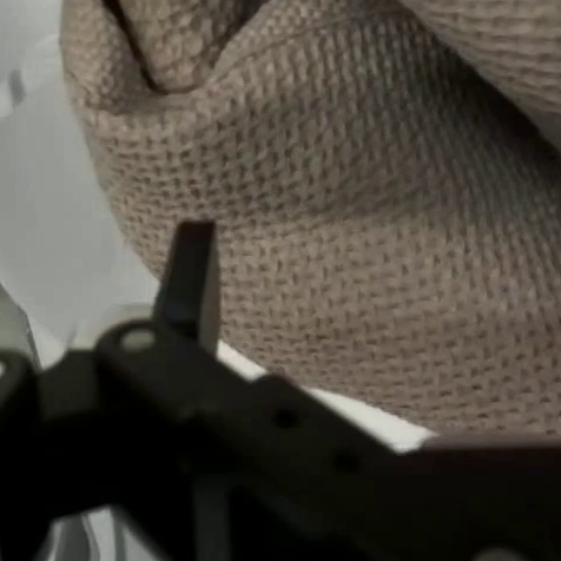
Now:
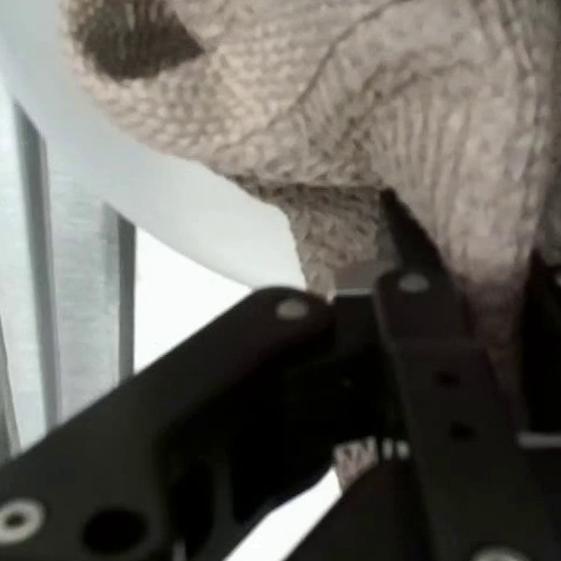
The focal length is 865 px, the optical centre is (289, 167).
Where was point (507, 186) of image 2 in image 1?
moved
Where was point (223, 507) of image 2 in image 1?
on the gripper
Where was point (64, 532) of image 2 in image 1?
on the gripper
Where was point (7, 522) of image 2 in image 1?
on the gripper
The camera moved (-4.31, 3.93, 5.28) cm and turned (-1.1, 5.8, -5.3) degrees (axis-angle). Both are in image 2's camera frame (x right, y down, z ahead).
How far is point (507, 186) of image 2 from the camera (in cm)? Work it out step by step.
In image 1: it moved, so can't triangulate
Depth ≈ 12.6 cm
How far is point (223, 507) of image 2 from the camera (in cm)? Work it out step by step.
In image 1: it moves with the camera, so can't triangulate
Depth ≈ 10.7 cm
